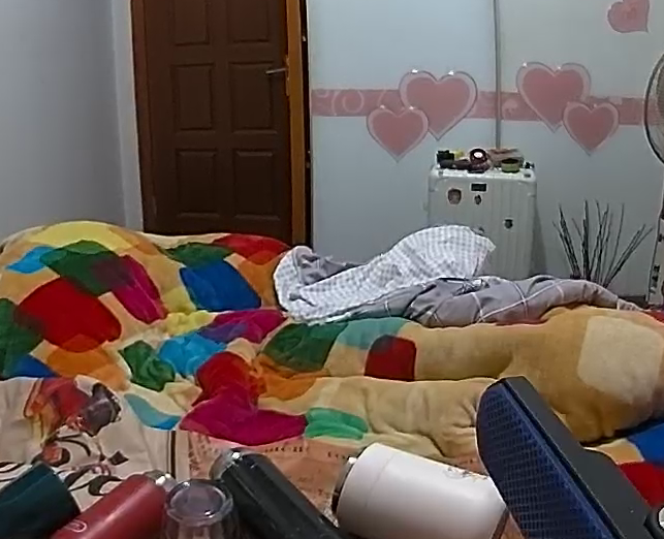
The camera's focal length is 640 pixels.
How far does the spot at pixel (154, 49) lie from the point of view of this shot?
Around 2.90 meters
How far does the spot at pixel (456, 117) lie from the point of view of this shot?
Around 2.25 meters
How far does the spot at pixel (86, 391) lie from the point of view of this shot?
Around 0.79 meters
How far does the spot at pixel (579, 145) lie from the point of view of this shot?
Around 2.21 meters
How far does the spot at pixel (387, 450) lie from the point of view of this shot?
Around 0.53 meters
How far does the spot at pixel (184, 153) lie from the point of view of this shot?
Around 3.04 meters
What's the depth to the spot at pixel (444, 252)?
Around 1.28 meters
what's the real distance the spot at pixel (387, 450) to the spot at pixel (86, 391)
Around 0.45 meters
